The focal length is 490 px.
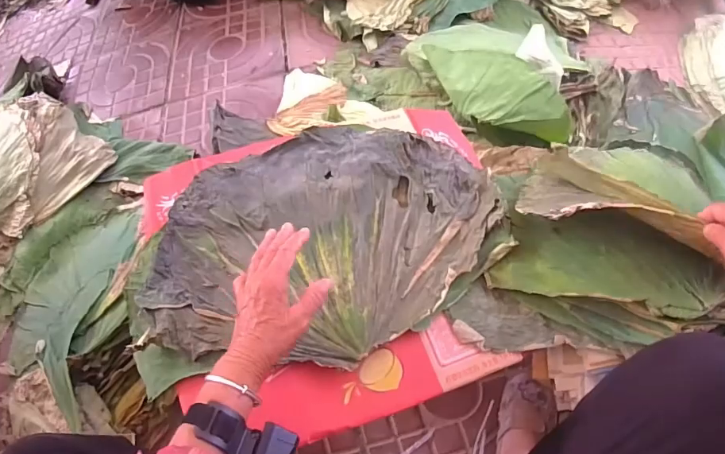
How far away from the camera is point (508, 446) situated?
0.615m

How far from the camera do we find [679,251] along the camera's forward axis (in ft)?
1.753

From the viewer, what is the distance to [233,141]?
2.949 ft

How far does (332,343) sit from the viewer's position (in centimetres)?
50.8

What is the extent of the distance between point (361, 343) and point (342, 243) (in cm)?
12.7

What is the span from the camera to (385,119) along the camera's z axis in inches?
27.40

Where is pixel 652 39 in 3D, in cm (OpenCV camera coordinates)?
(78.6, -55.0, 112.4)

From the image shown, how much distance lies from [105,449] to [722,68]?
1.500 meters

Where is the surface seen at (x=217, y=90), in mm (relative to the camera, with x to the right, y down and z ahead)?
(-348, -311, 1073)

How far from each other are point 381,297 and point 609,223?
315 millimetres

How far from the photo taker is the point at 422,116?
0.712 meters

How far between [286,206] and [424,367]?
0.811ft

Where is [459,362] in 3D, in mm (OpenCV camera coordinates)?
(105, 152, 524)

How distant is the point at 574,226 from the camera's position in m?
0.579

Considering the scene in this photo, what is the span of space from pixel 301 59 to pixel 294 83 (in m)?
0.081

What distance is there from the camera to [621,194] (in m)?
0.477

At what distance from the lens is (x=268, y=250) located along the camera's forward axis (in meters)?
0.469

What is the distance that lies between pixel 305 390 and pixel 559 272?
0.318 metres
